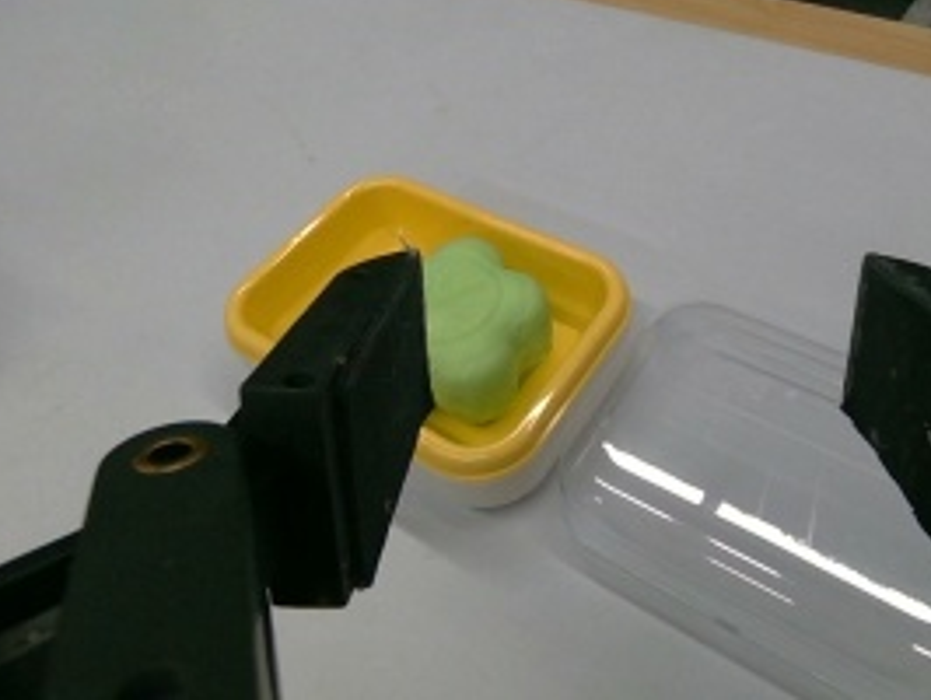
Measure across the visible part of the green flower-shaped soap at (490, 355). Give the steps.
Real span ≈ 6.2 cm
Edges: (483, 241), (495, 419)
Span in the image = √((495 - 483)² + (419 - 241)²) = 178 px
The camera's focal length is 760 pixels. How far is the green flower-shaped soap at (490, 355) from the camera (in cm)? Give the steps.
Distance from the camera = focal length × real span / span in the image = 760 × 6.2 / 178 = 26.5 cm
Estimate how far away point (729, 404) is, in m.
0.266
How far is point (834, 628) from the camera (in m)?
0.216
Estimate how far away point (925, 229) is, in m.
0.312
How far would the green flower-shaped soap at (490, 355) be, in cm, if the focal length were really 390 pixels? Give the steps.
Distance from the camera = focal length × real span / span in the image = 390 × 6.2 / 178 = 13.6 cm
